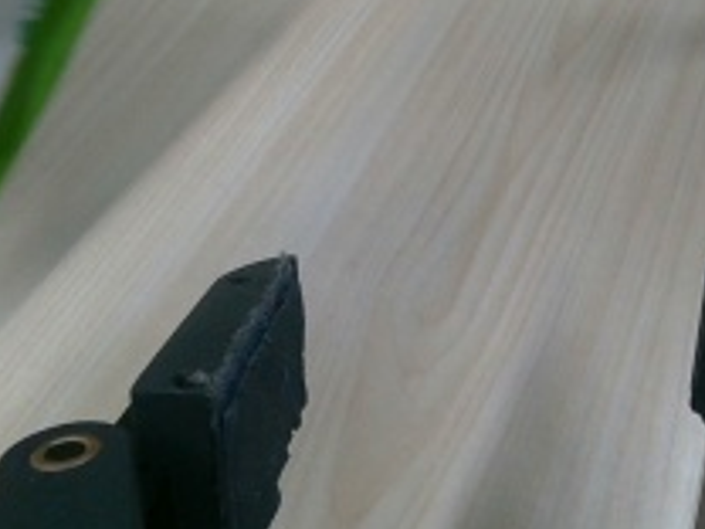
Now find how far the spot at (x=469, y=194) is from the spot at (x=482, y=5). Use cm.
8.6
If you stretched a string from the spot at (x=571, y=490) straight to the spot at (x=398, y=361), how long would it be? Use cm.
4.9
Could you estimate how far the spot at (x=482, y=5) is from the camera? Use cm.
25.2
